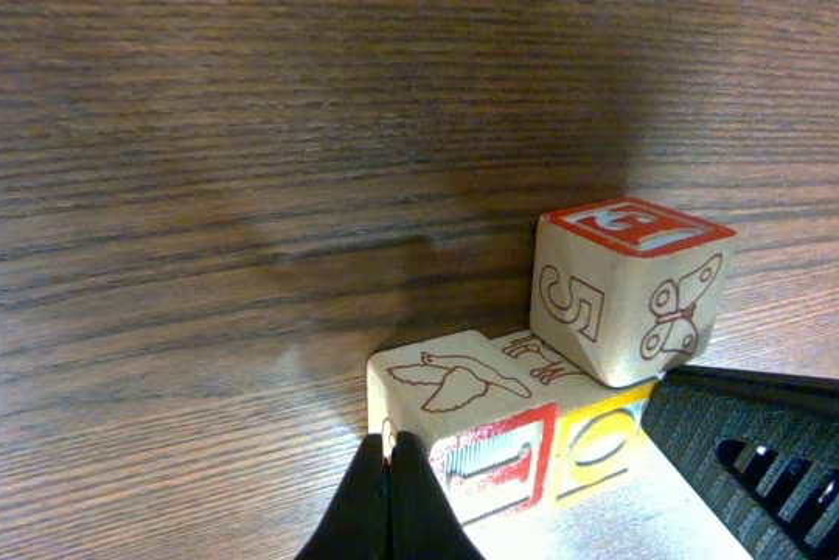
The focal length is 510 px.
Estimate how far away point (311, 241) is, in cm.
9.9
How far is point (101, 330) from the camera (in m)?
0.09
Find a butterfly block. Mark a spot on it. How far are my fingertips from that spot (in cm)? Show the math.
Where the fingertips would meet: pixel (389, 460), depth ~ 9.5 cm
Butterfly block: pixel (633, 259), depth ~ 9.7 cm
Forward = object depth - fingertip depth = 9.7 - 9.5 = 0.2 cm
Right of the fingertips ~ 4.7 cm
Down from the fingertips ~ -3.8 cm
Total distance = sqrt(forward**2 + right**2 + down**2) = sqrt(0.2**2 + 4.7**2 + (-3.8)**2) = 6.0 cm
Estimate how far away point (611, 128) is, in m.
0.12
